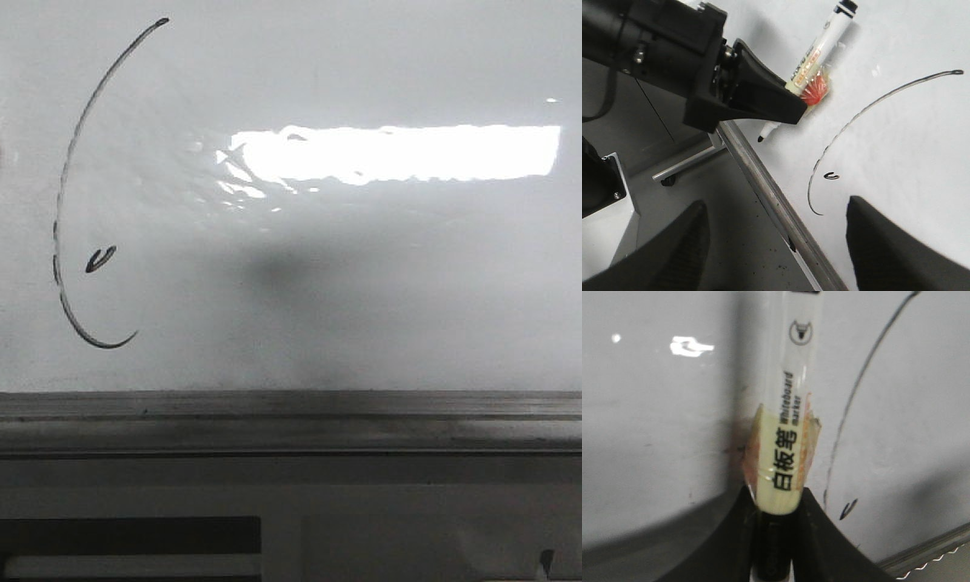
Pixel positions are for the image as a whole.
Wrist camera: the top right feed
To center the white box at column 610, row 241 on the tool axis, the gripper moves 21.9 centimeters to the left and 19.4 centimeters down.
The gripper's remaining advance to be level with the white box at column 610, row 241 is 22.6 centimeters.
